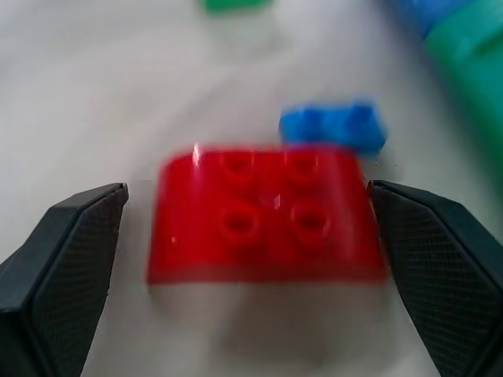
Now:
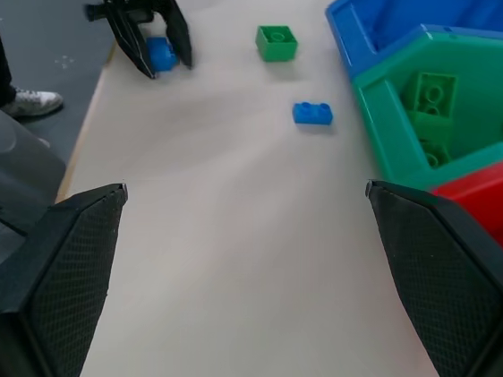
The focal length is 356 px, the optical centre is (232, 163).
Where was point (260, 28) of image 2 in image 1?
out of view
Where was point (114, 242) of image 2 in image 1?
on the gripper
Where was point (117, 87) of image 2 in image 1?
out of view
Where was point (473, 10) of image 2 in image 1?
out of view
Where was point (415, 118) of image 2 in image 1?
out of view
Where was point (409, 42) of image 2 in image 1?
out of view
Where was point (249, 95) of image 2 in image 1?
[182, 94]
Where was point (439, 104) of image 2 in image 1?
out of view
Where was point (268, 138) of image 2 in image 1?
hidden
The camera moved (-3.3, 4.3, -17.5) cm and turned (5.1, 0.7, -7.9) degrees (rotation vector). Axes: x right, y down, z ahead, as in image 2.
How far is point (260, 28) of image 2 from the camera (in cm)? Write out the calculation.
Match in image 1: out of view, so can't triangulate
Depth by eye ≈ 34.0 cm
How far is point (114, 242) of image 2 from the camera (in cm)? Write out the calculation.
Match in image 1: it moves with the camera, so can't triangulate
Depth by eye ≈ 9.2 cm
